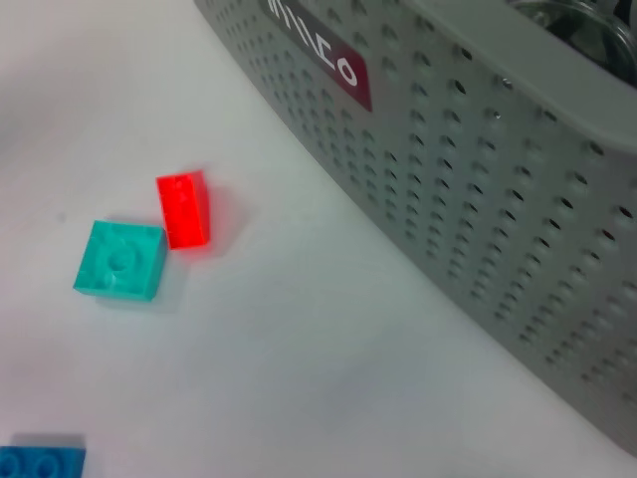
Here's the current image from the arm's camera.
Could you tell me how far apart the teal block seen at (119, 260) and the small red block seen at (184, 209) really are?

34 millimetres

teleop here, will the teal block seen at (119, 260) fit between the pads at 18 millimetres open? Write 1 for yes and 0 for no.

0

what depth is the teal block seen at (119, 260) at

254 millimetres

How long is the small red block seen at (184, 209) from one end to the other?

32 millimetres

Find the depth of the small red block seen at (184, 209).

253 millimetres

To grasp the small red block seen at (184, 209), what opening width is needed?

22 millimetres

